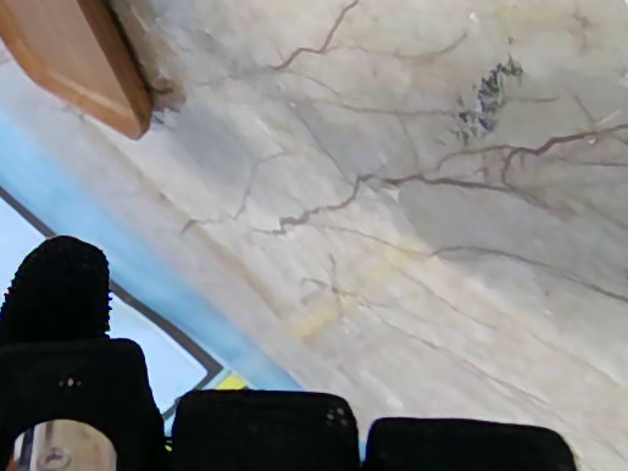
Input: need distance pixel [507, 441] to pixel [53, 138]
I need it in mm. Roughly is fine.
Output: Approximately 689 millimetres.
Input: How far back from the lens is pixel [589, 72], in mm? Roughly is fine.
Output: Approximately 162 millimetres.
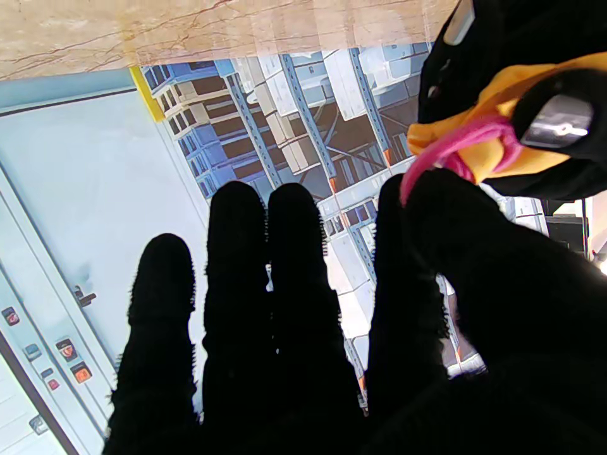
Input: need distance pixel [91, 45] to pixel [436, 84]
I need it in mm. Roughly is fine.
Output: Approximately 332 millimetres.
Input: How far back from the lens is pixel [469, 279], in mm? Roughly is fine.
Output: Approximately 66 millimetres.
